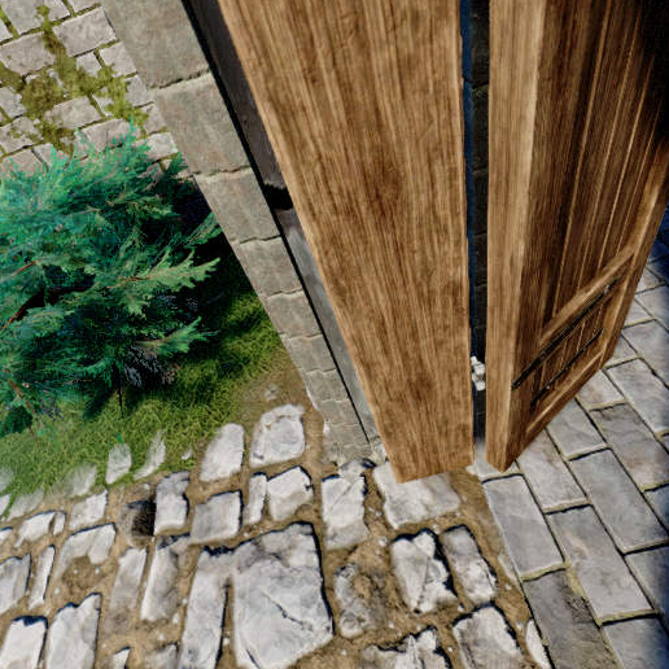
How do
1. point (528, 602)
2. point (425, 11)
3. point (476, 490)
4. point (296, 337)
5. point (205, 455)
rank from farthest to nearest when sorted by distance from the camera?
point (205, 455) → point (476, 490) → point (528, 602) → point (296, 337) → point (425, 11)

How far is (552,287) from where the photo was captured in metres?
1.23

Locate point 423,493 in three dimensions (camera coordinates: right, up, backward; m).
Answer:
(0.39, -0.70, -1.83)

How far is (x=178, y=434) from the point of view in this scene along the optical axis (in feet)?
8.15

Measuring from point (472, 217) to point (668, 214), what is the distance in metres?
2.24

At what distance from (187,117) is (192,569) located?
1914mm

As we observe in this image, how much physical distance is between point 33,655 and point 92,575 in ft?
1.31

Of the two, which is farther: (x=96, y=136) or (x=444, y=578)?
(x=96, y=136)

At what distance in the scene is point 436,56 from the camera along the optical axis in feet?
2.32

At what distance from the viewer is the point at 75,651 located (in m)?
1.91

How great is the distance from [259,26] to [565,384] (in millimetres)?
1738

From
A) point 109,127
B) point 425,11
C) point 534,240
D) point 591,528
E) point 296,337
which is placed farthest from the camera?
point 109,127

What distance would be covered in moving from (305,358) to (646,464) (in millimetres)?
1443

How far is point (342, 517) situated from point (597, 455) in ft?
3.64

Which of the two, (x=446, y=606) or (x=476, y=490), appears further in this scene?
(x=476, y=490)

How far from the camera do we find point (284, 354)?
2.63 metres

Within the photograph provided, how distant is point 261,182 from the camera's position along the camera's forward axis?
0.98 meters

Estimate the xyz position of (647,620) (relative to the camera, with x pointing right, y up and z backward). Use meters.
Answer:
(1.03, -0.94, -1.36)

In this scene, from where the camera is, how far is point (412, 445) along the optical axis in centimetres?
165

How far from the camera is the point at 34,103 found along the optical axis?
288 cm

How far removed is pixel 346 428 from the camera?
1730 mm

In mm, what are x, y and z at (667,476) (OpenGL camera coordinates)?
(1294, -554, -1616)

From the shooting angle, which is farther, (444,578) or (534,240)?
(444,578)
